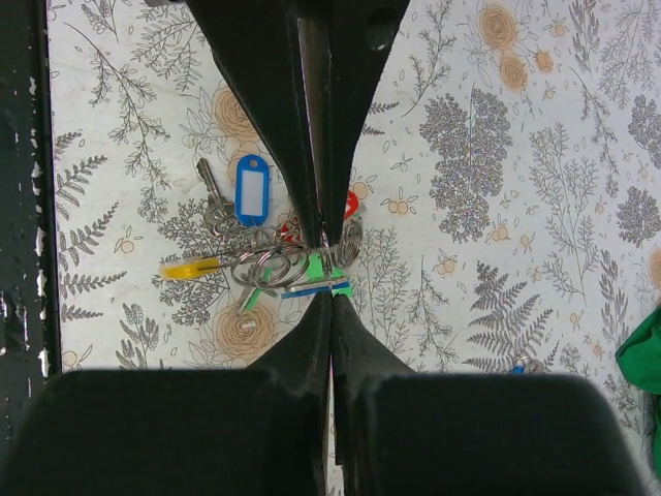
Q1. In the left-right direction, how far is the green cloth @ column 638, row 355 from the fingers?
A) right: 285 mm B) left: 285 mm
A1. A

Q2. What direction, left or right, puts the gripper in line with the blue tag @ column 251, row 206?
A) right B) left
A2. B

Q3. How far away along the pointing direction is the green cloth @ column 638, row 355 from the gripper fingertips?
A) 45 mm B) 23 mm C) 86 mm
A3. C

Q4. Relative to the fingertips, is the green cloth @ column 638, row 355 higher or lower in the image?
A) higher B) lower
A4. B

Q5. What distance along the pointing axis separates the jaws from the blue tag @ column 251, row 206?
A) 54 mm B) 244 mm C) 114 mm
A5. C

